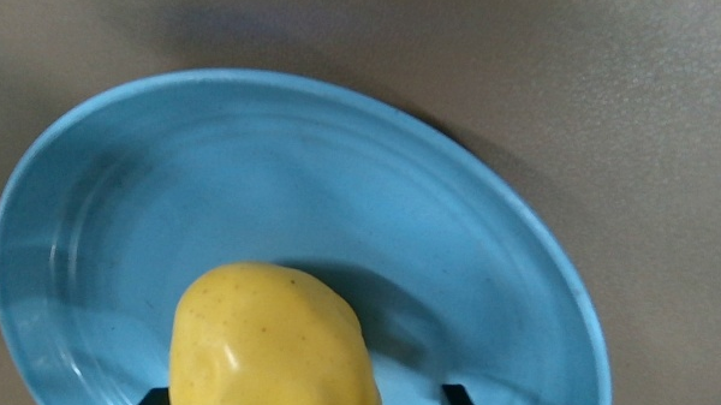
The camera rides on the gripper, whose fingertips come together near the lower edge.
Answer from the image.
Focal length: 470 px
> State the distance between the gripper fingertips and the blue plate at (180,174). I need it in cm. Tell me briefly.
Close to 8.8 centimetres.
